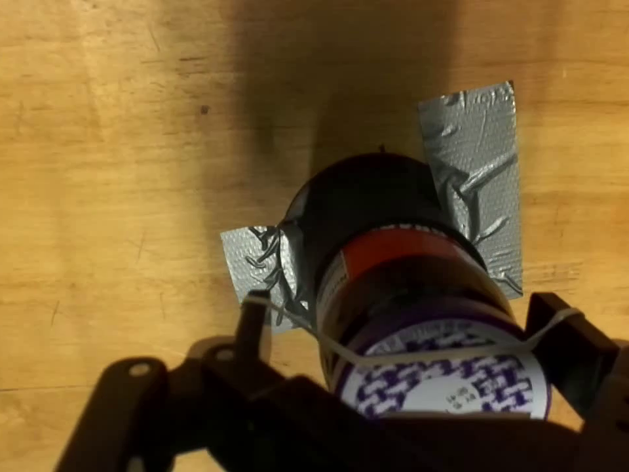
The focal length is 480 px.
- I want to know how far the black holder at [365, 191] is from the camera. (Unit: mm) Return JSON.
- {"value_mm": 229}
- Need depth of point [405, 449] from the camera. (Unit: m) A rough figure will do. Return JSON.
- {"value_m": 0.08}
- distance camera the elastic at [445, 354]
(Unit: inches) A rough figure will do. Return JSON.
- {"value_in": 6}
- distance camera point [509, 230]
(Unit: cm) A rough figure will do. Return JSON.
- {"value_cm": 27}
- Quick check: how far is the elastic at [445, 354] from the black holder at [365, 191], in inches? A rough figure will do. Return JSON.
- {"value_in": 4}
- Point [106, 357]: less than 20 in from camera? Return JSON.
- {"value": true}
